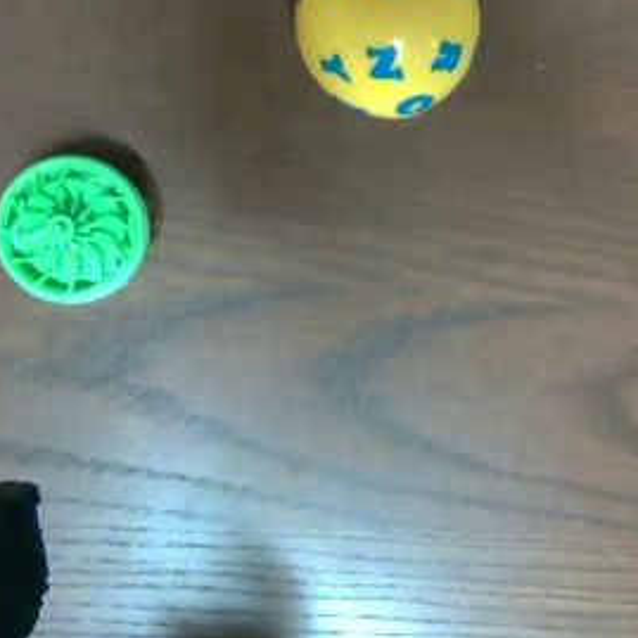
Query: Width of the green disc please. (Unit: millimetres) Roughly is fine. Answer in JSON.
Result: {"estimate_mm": 52}
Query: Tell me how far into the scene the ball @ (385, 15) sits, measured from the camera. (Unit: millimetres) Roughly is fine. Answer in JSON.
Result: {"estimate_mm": 246}
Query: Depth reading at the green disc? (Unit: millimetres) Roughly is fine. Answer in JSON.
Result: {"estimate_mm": 266}
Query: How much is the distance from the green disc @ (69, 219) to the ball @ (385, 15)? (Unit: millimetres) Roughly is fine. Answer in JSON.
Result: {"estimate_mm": 129}
